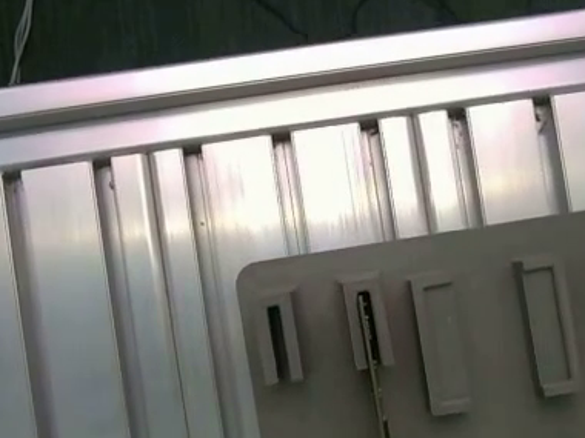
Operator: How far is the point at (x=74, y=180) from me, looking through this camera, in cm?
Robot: 28.1cm.
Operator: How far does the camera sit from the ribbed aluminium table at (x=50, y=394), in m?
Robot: 0.272m.
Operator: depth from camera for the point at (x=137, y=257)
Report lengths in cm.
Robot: 27.6cm.
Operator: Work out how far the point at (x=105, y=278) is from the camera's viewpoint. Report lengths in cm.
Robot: 27.5cm.
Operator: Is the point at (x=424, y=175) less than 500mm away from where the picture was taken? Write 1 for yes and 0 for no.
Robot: 1
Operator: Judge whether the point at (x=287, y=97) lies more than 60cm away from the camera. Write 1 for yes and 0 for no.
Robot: 0
